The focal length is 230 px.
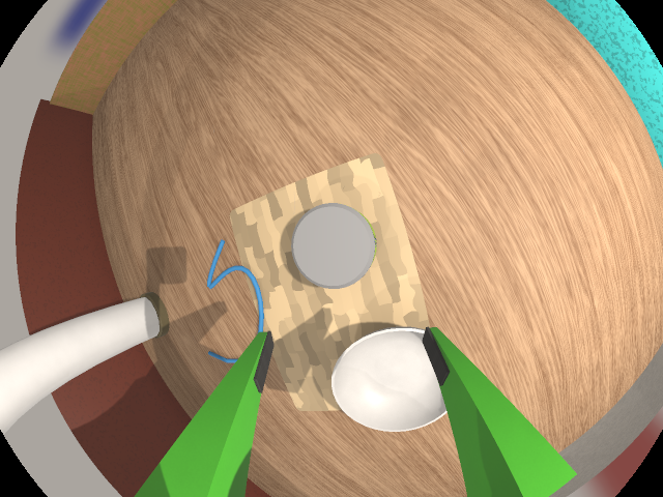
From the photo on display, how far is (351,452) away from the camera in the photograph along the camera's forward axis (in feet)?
0.913

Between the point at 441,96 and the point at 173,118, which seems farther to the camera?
the point at 173,118

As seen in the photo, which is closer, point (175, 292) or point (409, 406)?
point (409, 406)

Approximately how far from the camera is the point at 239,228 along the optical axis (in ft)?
0.952

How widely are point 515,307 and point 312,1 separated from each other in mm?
551

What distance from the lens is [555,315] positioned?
7.64 inches

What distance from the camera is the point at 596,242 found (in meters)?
0.169

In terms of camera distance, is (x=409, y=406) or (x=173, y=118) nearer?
(x=409, y=406)

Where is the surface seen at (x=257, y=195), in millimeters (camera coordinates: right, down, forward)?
(-94, -67, 282)

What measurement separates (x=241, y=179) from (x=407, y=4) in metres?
0.376

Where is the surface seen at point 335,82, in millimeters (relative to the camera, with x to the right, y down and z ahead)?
(5, -210, 246)

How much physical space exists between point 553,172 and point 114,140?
2.985 ft

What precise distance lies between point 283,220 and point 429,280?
180 millimetres

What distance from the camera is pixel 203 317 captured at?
32.3cm

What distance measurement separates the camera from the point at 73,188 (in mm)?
355

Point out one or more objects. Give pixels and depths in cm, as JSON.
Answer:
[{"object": "bowl", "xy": [388, 381], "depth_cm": 25.0}, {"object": "can", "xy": [334, 245], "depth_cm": 22.4}]

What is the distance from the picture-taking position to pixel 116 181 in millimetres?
387

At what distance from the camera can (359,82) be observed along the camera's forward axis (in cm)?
23.8
